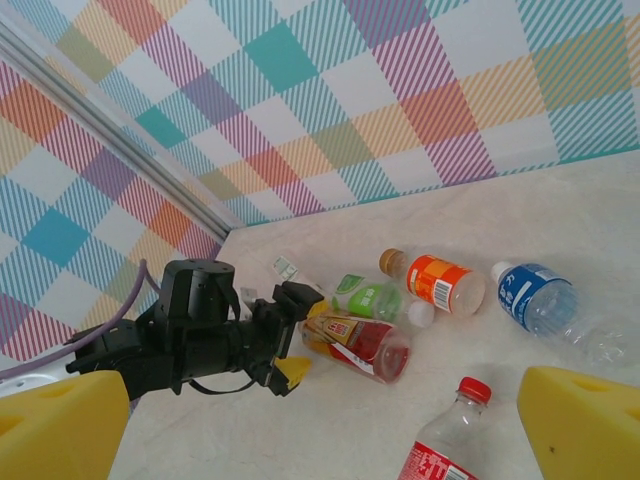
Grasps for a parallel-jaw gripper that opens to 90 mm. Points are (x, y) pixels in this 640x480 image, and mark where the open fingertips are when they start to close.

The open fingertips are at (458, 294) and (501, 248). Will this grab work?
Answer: No

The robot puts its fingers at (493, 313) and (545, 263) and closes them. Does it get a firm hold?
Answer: Yes

